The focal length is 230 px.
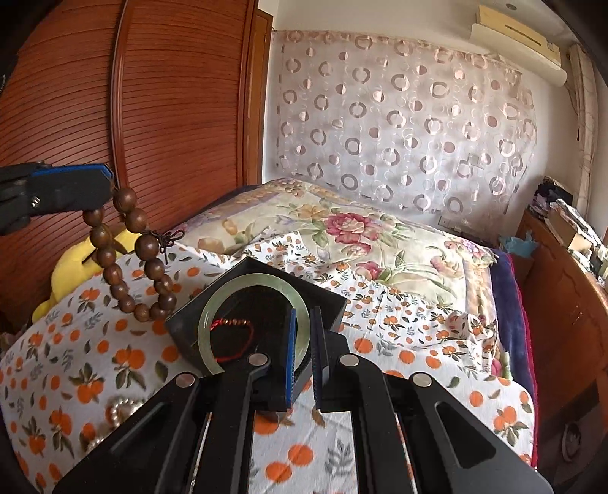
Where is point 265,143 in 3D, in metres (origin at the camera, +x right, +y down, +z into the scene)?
(-0.367, -1.118, 2.111)

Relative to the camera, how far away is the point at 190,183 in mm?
968

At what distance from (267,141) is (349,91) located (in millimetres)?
940

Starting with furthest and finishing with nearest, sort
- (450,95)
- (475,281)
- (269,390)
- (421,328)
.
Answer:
(450,95) > (475,281) > (421,328) > (269,390)

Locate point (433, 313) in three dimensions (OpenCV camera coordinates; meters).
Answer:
(0.402, 0.176, 0.625)

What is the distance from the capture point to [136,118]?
58.0 cm

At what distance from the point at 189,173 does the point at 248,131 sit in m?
0.452

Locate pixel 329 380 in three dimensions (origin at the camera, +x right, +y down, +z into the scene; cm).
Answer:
(0.9, 4.3, 7.3)

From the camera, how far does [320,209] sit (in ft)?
3.907

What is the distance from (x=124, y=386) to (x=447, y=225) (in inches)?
83.90

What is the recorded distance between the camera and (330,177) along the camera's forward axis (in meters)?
2.019

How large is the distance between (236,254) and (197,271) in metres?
0.398

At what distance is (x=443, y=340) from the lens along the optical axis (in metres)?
0.533

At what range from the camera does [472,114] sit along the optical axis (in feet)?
3.840

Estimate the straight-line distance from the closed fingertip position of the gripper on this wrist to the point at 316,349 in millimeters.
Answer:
43

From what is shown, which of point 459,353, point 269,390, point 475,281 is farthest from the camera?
point 475,281

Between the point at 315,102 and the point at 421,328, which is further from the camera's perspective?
the point at 315,102

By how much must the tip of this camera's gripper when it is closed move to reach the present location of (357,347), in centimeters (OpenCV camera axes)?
(5.8, 6.4, 11.0)

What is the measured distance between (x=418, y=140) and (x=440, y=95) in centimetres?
44.5

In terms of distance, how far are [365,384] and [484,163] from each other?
79.26 inches

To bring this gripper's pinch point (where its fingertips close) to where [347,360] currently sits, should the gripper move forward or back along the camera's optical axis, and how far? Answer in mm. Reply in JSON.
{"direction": "back", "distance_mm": 53}

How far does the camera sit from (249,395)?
0.206 feet

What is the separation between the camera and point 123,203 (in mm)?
84

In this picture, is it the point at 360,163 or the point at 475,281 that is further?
the point at 360,163

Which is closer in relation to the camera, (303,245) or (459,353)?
(459,353)

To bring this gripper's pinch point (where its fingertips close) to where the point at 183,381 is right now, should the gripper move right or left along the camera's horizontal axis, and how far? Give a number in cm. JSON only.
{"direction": "left", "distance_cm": 4.1}

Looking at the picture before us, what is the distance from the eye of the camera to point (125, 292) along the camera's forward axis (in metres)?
0.098
